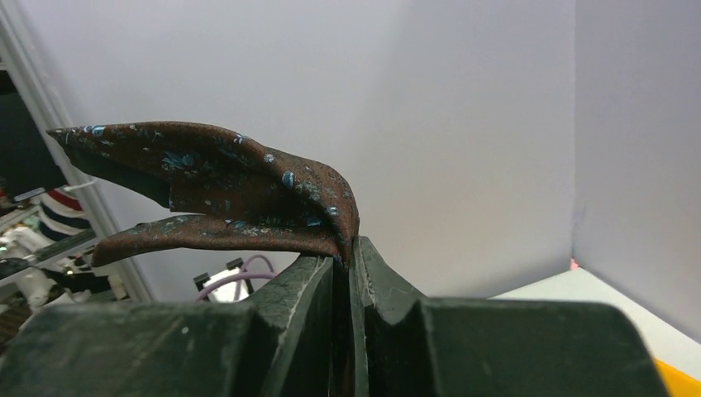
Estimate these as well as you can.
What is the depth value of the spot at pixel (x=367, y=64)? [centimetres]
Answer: 70.1
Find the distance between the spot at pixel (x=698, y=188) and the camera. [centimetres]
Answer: 62.8
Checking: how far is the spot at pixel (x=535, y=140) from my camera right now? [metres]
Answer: 0.848
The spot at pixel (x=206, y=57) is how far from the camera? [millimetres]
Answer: 633
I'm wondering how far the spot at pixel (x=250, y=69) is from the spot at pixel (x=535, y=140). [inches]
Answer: 26.0
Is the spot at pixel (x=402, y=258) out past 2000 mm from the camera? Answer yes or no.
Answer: no
